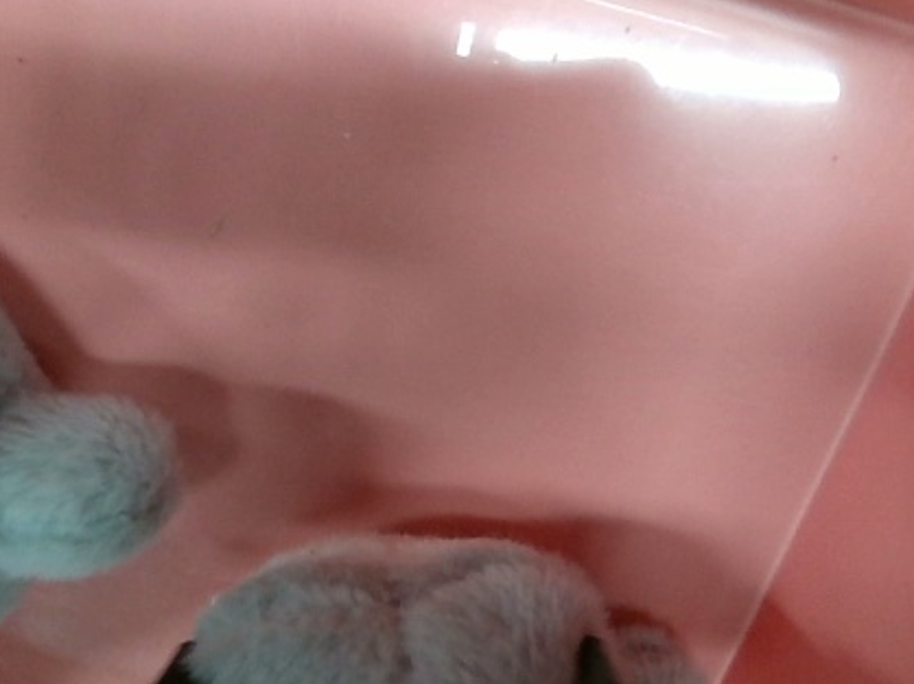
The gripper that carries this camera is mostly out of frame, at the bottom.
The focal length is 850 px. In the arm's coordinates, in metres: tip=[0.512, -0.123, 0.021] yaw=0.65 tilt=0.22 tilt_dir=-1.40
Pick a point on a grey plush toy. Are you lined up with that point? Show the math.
Grey plush toy: pixel (385, 680)
Where the gripper would land: (407, 608)
Error right in the image ~ 0.005 m (measured parallel to the ground, though from here the point appears left of the landing spot)
Error up in the image ~ 0.024 m (measured parallel to the ground, though from here the point appears below the landing spot)
Image right, in the arm's axes = (cos(yaw), sin(yaw)) = (cos(0.65), sin(0.65)) = (0.796, 0.605)
Image up, in the arm's axes = (-sin(yaw), cos(yaw)) = (-0.605, 0.796)
Move = error right * image right + error up * image up = 0.005 * (0.796, 0.605) + 0.024 * (-0.605, 0.796) = (-0.011, 0.022) m
Goal = tip + move = (0.512, -0.123) + (-0.011, 0.022) = (0.501, -0.101) m
Length of the move = sqrt((-0.011)**2 + 0.022**2) = 0.025 m
Lined up (within 0.02 m)? 0.025 >= 0.02, so no
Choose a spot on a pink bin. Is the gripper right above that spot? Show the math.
Pink bin: pixel (648, 208)
Where the gripper would land: (407, 608)
Error right in the image ~ 0.046 m
Error up in the image ~ 0.087 m
Image right, in the arm's axes = (cos(yaw), sin(yaw)) = (cos(0.65), sin(0.65)) = (0.796, 0.605)
Image up, in the arm's axes = (-sin(yaw), cos(yaw)) = (-0.605, 0.796)
Move = error right * image right + error up * image up = 0.046 * (0.796, 0.605) + 0.087 * (-0.605, 0.796) = (-0.016, 0.097) m
Goal = tip + move = (0.512, -0.123) + (-0.016, 0.097) = (0.496, -0.026) m
Length of the move = sqrt((-0.016)**2 + 0.097**2) = 0.098 m
Lined up (within 0.02 m)? 0.098 >= 0.02, so no
